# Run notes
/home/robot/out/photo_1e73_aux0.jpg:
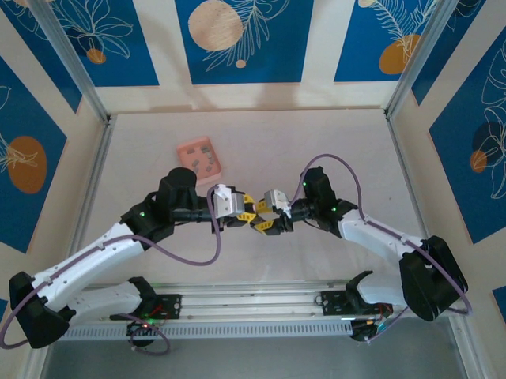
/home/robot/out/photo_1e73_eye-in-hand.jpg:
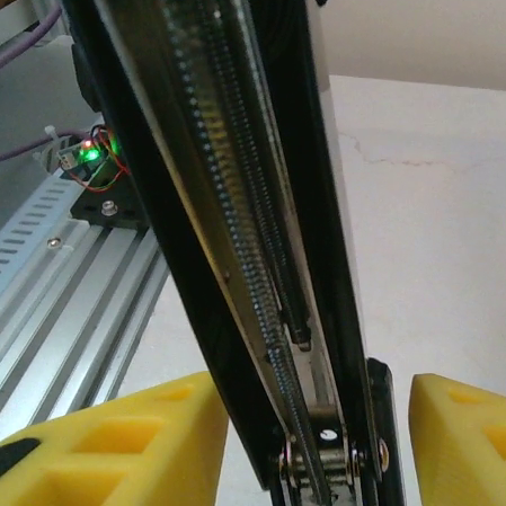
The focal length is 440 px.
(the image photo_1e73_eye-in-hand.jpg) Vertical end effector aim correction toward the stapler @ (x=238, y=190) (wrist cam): Up.
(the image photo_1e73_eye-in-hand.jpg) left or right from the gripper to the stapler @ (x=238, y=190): Left.
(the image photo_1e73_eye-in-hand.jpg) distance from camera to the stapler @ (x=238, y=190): 5.2 centimeters.
